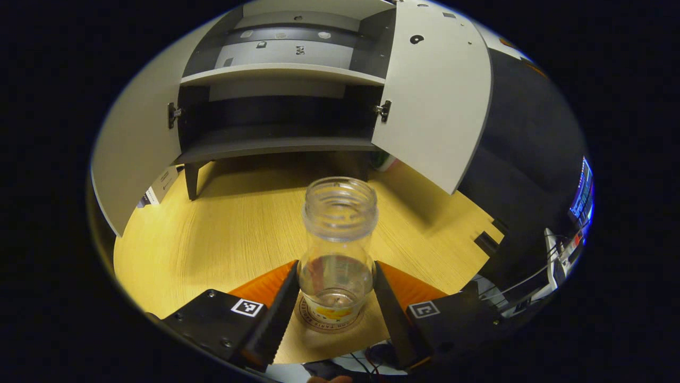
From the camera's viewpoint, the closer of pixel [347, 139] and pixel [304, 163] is pixel [347, 139].
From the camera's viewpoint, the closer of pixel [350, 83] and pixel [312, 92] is pixel [350, 83].
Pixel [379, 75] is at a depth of 34cm.
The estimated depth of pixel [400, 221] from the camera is 32cm.
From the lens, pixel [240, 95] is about 36cm away.
